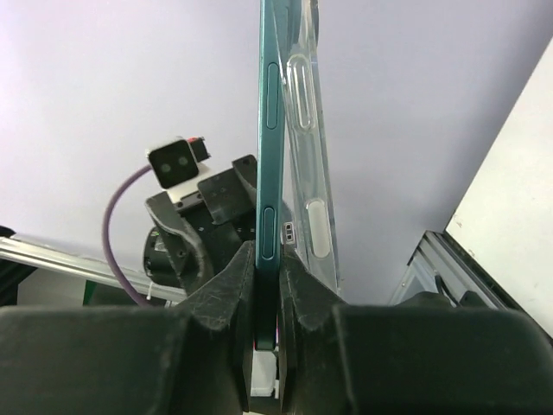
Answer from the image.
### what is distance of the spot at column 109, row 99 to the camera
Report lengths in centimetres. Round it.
61 centimetres

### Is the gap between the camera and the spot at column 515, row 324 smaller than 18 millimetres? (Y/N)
N

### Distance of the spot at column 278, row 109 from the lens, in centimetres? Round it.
10 centimetres

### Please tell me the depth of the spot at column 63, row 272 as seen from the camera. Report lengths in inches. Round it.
28 inches

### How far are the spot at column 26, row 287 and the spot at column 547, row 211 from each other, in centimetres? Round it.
373 centimetres

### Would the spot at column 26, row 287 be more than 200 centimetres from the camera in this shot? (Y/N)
Y

